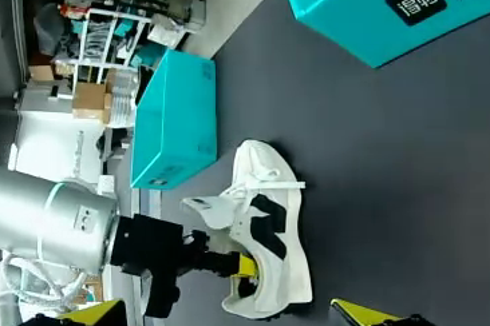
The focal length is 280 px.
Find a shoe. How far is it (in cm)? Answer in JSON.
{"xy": [261, 201], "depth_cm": 40.1}
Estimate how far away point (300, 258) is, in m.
0.39
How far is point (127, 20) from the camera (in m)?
2.80
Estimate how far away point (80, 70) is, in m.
3.86
